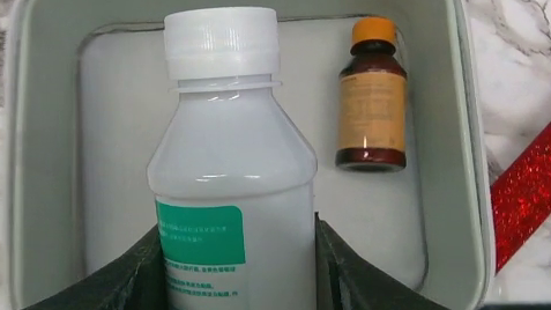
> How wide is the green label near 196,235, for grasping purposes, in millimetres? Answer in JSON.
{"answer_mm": 14}
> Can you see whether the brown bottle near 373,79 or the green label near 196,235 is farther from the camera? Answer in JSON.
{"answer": "brown bottle"}
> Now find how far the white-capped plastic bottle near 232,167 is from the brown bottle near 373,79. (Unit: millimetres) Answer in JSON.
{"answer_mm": 204}
